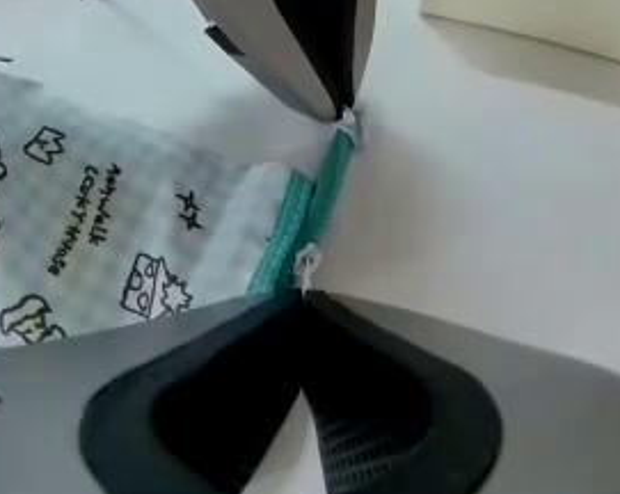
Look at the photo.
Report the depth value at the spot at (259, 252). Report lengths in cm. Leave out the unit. 14.2
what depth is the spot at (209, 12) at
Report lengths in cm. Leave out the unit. 9.8
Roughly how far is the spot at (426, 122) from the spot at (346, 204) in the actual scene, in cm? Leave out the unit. 6.8
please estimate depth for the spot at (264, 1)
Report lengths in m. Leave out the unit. 0.101
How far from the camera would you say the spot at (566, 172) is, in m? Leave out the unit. 0.162
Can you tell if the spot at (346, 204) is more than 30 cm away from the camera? No
